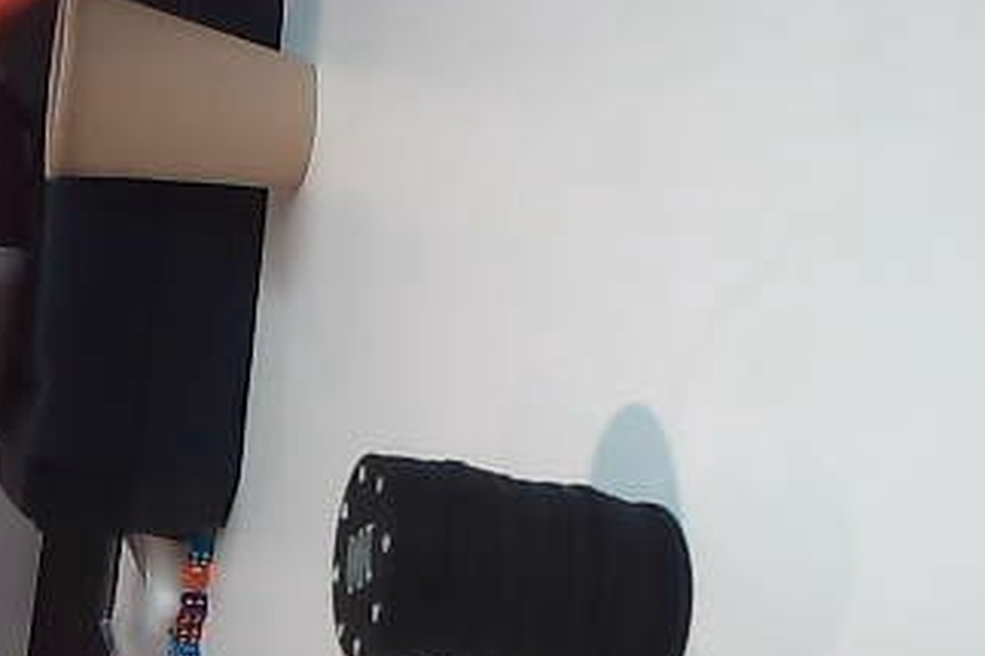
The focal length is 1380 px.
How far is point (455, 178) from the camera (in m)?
0.403
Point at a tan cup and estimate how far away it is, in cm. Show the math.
Pixel: (160, 93)
Endpoints: (49, 75), (314, 90)
Size in pixels = sqrt((314 - 49)^2 + (90 - 75)^2) = 265 px
True size ≈ 9.7 cm
Distance from the camera = focal length * true size / size in pixels = 1380 * 9.7 / 265 = 50.5 cm
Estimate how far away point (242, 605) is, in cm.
60.6
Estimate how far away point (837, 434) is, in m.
0.219
